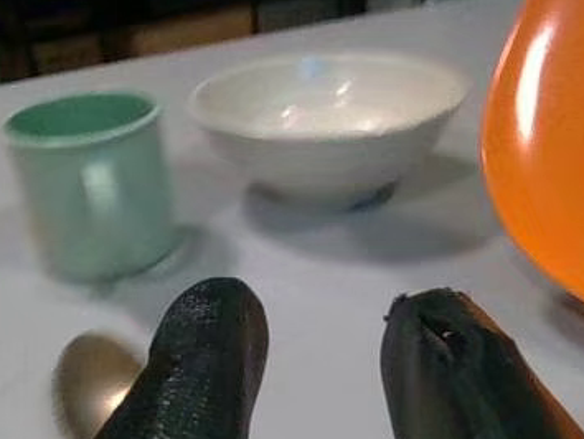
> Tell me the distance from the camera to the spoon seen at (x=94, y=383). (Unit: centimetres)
around 25.3 centimeters
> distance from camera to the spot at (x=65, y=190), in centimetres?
around 31.4 centimeters
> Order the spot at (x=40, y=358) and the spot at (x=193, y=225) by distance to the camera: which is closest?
the spot at (x=40, y=358)
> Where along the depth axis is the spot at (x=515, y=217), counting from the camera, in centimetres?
around 30.3 centimeters
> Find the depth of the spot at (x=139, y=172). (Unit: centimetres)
around 32.9 centimeters
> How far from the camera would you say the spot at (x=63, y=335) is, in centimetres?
around 30.4 centimeters
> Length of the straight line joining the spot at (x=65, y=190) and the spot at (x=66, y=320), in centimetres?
around 6.2 centimeters
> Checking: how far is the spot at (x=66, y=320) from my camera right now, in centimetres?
around 31.5 centimeters
